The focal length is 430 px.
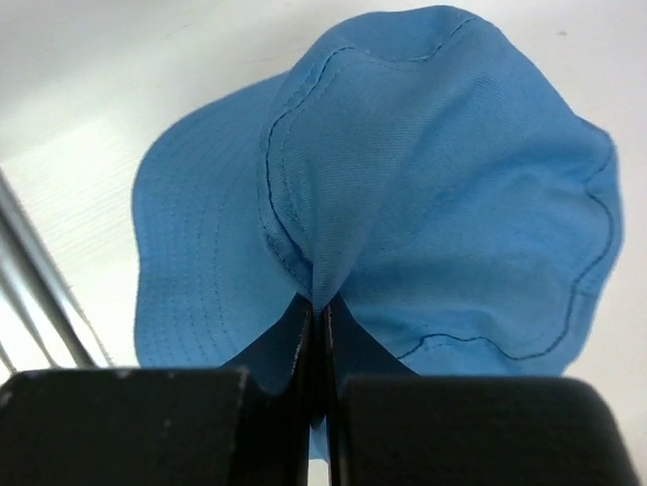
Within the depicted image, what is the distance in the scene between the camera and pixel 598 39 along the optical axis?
1.523 feet

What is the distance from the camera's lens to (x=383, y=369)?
8.0cm

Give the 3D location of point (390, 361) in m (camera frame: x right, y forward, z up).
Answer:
(0.013, 0.082, -0.023)

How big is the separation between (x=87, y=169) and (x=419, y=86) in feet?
1.028

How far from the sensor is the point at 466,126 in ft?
0.596

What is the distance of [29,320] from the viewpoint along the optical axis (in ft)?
1.183

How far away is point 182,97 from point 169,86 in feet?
0.048

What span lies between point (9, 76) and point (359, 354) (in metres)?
0.419

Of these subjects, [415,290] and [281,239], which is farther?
[415,290]

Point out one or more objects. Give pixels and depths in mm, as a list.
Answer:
- blue hat (430, 184): 178 mm

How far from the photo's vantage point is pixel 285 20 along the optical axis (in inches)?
15.84

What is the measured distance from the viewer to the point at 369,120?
0.547 ft

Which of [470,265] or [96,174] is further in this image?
[96,174]

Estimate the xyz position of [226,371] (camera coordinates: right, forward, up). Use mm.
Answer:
(-8, 34, -10)

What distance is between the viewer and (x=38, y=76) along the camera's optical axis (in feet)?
1.195

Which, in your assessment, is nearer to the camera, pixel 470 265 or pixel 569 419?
pixel 569 419

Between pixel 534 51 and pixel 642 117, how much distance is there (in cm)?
15.0

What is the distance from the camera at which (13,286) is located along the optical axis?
358 millimetres
